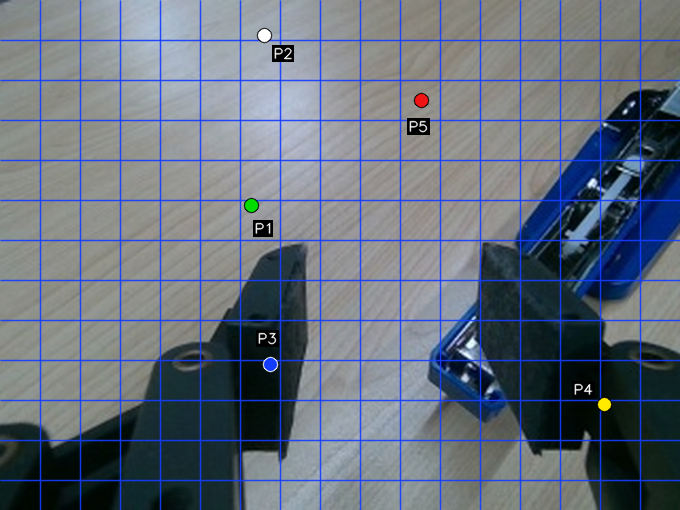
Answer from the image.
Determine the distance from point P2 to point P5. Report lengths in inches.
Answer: 5.6 inches
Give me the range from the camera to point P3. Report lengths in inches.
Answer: 3.0 inches
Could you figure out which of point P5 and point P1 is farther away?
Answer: Point P5
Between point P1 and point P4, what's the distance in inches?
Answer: 7.6 inches
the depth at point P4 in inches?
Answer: 2.6 inches
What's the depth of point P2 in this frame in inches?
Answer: 13.4 inches
